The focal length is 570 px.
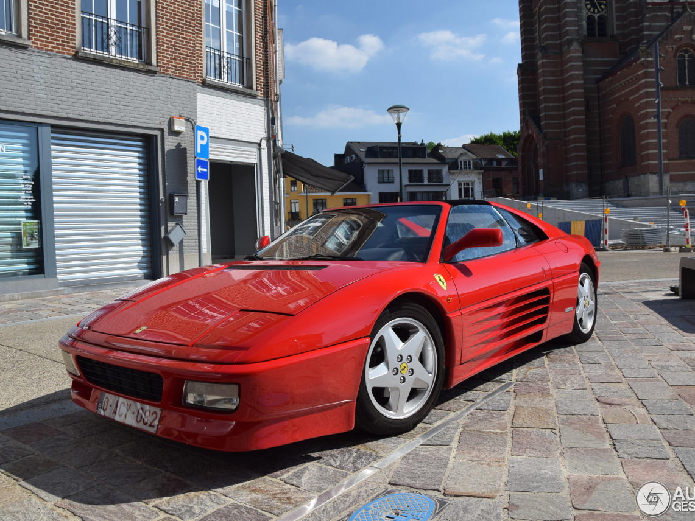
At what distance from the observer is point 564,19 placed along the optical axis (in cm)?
4401

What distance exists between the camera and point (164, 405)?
2.32m

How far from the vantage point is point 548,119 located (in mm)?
45402

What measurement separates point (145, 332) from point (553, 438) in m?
1.97

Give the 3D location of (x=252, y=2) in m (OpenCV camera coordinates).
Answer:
(-2.23, -6.06, 13.42)

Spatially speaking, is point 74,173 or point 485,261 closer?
point 485,261

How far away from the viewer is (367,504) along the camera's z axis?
2152 mm

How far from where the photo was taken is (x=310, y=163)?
14.9 m

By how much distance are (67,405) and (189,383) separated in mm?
1648

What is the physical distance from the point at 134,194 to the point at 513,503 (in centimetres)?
1028

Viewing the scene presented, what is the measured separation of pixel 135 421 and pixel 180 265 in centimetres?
941

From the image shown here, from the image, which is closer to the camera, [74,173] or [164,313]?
[164,313]

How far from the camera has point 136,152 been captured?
1100 cm

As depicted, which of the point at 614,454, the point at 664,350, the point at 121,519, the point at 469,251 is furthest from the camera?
the point at 664,350

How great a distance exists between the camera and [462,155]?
247 feet

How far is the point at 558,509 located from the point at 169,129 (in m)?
10.8

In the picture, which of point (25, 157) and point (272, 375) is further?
point (25, 157)

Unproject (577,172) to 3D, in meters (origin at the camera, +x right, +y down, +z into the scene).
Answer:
(17.43, -6.67, 43.87)

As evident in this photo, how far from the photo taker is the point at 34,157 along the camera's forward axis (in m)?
9.28

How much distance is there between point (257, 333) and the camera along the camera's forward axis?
91.1 inches

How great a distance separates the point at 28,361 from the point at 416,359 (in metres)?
3.37

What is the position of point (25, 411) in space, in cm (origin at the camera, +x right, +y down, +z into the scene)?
(-190, 89, 335)

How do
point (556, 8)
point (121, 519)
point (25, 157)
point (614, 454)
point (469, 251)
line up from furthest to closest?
1. point (556, 8)
2. point (25, 157)
3. point (469, 251)
4. point (614, 454)
5. point (121, 519)
